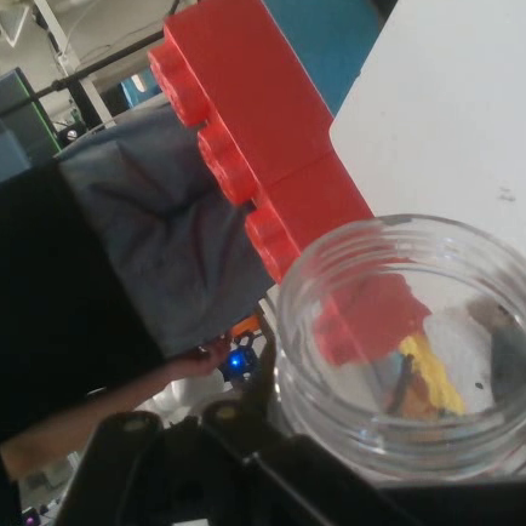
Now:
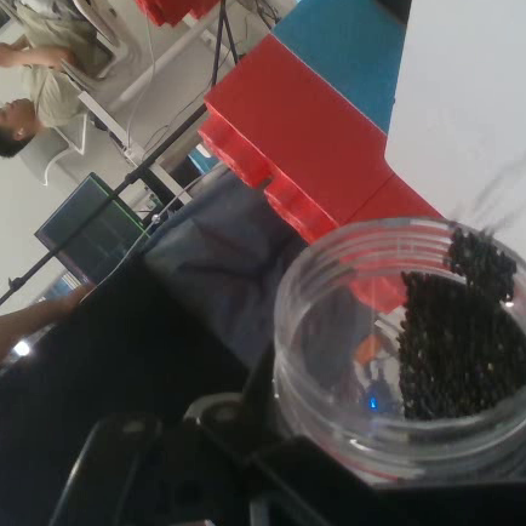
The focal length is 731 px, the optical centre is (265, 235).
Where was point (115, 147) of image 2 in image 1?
[50, 49]
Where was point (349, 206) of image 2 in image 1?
[277, 172]
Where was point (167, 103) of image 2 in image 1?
[116, 22]
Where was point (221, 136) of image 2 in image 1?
[170, 65]
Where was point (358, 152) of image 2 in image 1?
[300, 122]
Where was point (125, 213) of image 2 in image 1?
[41, 120]
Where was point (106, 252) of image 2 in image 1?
[11, 153]
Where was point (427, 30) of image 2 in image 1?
[417, 11]
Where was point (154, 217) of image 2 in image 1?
[70, 133]
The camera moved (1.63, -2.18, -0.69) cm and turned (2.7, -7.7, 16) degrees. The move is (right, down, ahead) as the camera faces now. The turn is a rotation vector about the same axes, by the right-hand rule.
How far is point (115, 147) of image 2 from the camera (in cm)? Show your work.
In image 1: (50, 49)
Lens distortion: small
Corrected for the turn = (50, 49) rotated by (-2.7, 7.7, -16) degrees = (118, 141)
Disparity in y = 141 - 147 = -6 px, too small to triangulate
Depth by eye ~ 307.1 cm
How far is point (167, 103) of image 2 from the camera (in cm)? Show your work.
In image 1: (116, 22)
Lens distortion: small
Corrected for the turn = (116, 22) rotated by (-2.7, 7.7, -16) degrees = (170, 97)
Disparity in y = 97 - 103 = -6 px, too small to triangulate
Depth by eye ~ 281.6 cm
